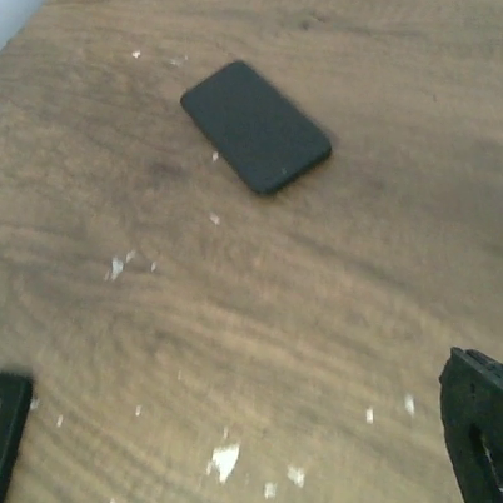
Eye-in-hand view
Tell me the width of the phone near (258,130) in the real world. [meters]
0.072
